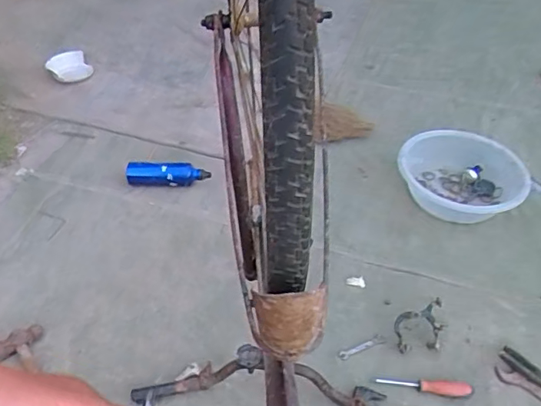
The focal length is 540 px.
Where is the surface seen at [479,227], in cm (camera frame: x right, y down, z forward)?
(51.1, 6.1, 135.2)

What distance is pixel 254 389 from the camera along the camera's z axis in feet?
3.572

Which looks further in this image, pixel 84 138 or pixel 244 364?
pixel 84 138

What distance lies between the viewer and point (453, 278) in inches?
50.05

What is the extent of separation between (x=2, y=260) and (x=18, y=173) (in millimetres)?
339

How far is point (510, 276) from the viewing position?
1.269 m

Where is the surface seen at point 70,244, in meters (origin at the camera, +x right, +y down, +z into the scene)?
(-0.534, 0.110, 1.400)

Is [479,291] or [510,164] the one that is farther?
[510,164]

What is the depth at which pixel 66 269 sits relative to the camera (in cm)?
134.7

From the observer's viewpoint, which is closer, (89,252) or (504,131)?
(89,252)

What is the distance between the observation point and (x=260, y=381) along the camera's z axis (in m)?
1.092

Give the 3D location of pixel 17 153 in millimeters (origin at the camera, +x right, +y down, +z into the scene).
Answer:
(-821, -161, 1693)

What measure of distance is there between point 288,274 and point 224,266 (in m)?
0.943

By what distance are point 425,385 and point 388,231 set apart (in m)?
0.425

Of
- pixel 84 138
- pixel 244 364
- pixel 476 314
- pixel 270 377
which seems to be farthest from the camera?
pixel 84 138

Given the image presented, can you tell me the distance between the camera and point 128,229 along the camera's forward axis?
1.443m

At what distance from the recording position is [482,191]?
1416 mm

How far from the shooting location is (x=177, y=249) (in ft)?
4.601

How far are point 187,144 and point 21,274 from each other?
615 mm

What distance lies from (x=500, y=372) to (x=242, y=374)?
0.513 m

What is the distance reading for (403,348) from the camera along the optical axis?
114.1 centimetres

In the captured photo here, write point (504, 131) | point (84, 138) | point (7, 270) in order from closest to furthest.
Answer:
1. point (7, 270)
2. point (504, 131)
3. point (84, 138)

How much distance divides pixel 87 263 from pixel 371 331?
28.70 inches
